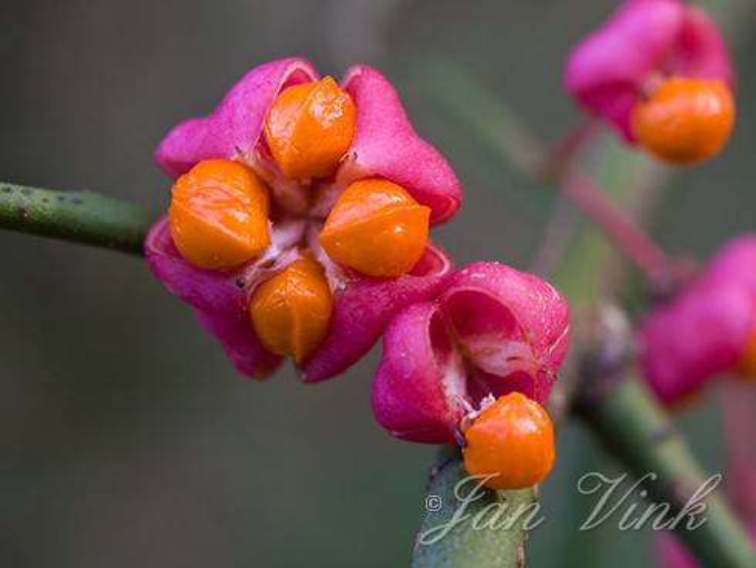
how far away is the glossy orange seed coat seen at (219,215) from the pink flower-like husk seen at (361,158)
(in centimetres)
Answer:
0.7 cm
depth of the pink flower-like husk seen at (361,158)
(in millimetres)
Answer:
94 mm
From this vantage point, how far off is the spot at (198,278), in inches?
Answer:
3.7 in
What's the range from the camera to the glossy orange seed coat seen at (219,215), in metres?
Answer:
0.093 m
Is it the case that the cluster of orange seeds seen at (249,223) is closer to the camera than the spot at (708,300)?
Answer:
yes
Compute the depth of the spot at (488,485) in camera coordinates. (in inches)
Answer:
3.6 in
